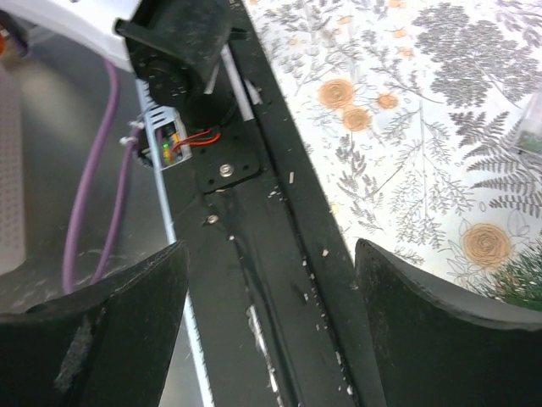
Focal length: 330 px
The distance between the lens and the spot at <317, 316> is 30.1 centimetres.
Along the camera's viewing axis, the spot at <196, 322> is 31.8 centimetres out.
Looking through the camera, the spot at <145, 102> is about 42.3 centimetres away.
The direct distance between the spot at <433, 153> and the spot at <196, 322> works out to 28.6 centimetres.
